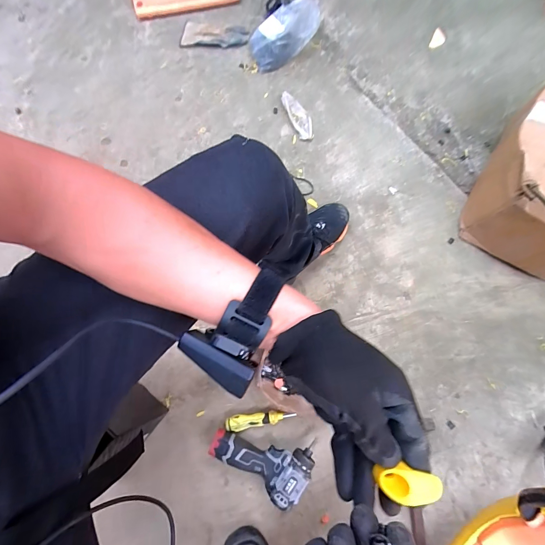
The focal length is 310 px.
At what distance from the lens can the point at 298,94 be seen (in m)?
0.923

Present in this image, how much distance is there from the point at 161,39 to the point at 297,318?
1.134 meters

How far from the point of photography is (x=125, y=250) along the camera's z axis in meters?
0.223

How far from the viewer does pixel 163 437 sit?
2.238ft

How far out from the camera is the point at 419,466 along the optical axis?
0.755 ft

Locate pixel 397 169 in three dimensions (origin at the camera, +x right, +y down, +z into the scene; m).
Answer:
(0.341, -0.281, 0.857)

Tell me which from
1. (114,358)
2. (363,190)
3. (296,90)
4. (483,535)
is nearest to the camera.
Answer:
(114,358)

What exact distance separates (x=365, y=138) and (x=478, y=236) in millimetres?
389

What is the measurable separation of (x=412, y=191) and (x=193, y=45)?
0.785 m

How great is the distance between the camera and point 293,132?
2.898ft

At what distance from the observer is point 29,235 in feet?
0.709

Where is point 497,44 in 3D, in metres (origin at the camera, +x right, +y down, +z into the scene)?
(0.709, -0.721, 0.991)

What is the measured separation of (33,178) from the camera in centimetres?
20.3

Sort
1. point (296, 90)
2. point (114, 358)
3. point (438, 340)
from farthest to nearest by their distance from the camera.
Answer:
point (296, 90)
point (438, 340)
point (114, 358)

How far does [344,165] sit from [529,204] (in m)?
0.423

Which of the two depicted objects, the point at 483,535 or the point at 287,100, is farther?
the point at 287,100

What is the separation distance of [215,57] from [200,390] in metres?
0.933

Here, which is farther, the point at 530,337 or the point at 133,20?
the point at 133,20

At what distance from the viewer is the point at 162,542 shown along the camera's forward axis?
60.0 cm

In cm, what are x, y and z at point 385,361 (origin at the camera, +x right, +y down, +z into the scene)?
(8.5, 6.7, 23.6)

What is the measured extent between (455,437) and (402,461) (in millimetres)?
577

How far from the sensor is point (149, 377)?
2.313 ft
